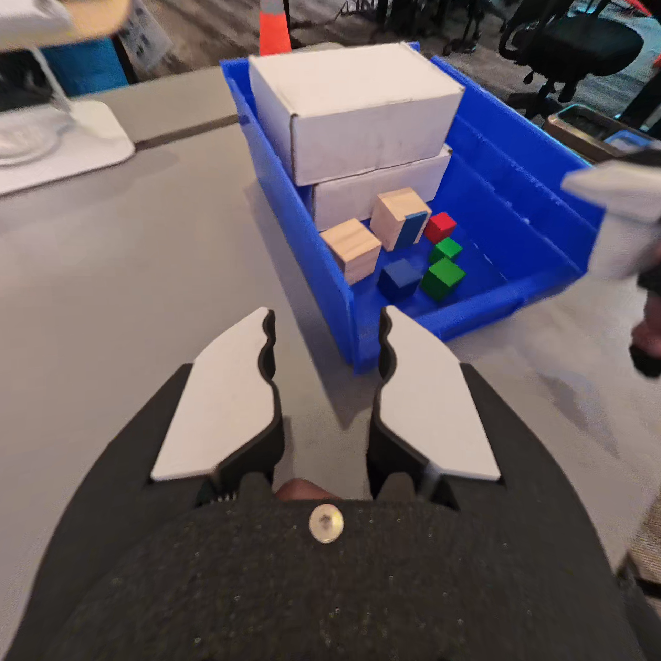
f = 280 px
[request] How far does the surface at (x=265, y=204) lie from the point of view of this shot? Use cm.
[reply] Depth: 31.3 cm.
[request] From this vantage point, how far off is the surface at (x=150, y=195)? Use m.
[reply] Estimated at 0.309 m.
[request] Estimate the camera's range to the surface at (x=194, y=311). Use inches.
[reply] The depth is 9.5 in.
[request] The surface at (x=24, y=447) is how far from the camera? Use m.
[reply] It's about 0.183 m away.
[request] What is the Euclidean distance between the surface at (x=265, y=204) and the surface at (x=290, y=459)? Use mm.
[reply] It's about 265 mm.
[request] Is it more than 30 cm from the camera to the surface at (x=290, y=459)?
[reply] no
